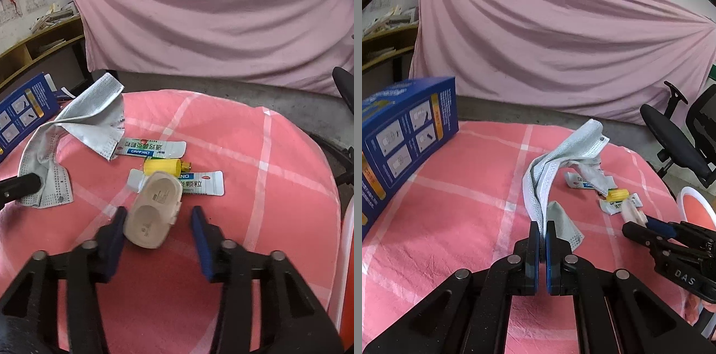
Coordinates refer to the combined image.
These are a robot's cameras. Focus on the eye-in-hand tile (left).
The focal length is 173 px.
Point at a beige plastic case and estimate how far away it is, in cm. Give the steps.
Location: (154, 212)
Edge pixels: (135, 199), (175, 221)
Apparent size = √((175 - 135)² + (221 - 199)²) = 46 px
Physical size ≈ 3.0 cm
Distance = focal length × physical size / apparent size = 173 × 3.0 / 46 = 11.3 cm
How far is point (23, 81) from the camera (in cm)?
77.5
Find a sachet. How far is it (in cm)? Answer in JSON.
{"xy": [197, 184], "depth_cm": 13.5}
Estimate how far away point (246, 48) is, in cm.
57.8
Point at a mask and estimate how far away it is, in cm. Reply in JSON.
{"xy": [88, 113], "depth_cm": 13.8}
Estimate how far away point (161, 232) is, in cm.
10.3
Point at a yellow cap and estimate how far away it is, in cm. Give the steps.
Location: (162, 166)
Edge pixels: (143, 166), (181, 168)
Apparent size = √((181 - 143)² + (168 - 166)²) = 38 px
Physical size ≈ 3.1 cm
Distance = focal length × physical size / apparent size = 173 × 3.1 / 38 = 14.1 cm
